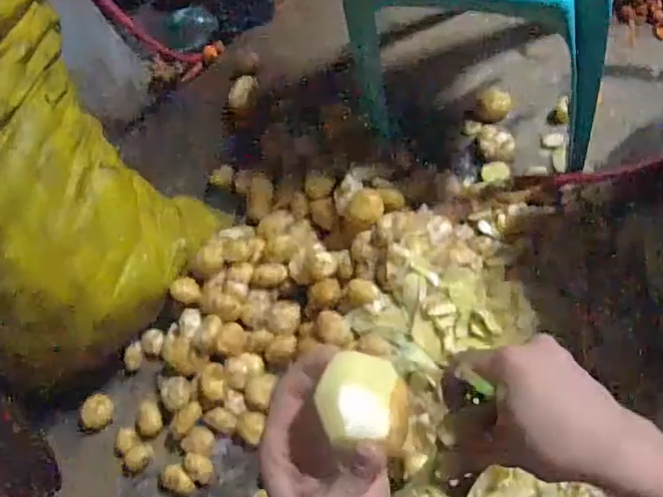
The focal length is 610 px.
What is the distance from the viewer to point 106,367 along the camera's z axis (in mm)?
1033

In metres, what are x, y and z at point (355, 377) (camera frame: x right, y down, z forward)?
(0.012, 0.066, 0.309)

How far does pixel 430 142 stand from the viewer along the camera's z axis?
108.3 centimetres

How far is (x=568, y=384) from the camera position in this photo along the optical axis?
33.8cm

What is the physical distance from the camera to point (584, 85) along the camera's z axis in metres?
0.772

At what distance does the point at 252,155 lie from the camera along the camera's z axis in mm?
1181

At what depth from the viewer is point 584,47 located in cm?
72.6

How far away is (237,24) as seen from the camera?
4.344 feet

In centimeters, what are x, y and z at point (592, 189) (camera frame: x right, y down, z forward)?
(43.3, -10.9, 96.4)

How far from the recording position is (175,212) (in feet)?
3.460

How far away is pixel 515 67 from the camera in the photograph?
111.3 cm
